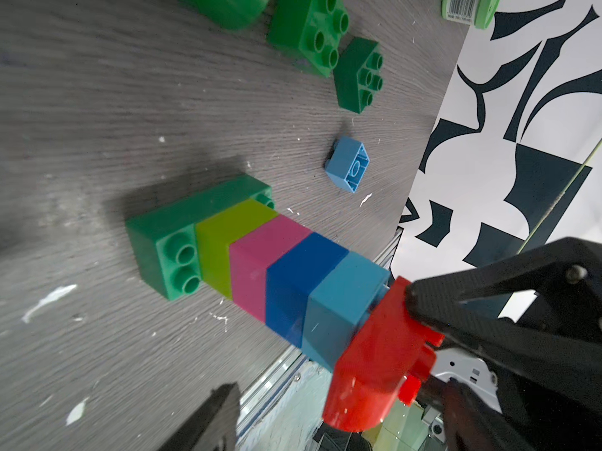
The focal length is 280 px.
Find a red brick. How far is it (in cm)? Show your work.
Pixel: (377, 361)
Edges: (341, 430), (416, 320)
Size in pixels = sqrt((416 - 341)**2 + (430 - 320)**2) = 133 px
Physical size ~ 4.2 cm
Distance = focal length * physical size / size in pixels = 280 * 4.2 / 133 = 8.8 cm
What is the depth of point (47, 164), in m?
0.08
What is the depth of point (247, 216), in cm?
12.5
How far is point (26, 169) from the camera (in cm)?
7.9
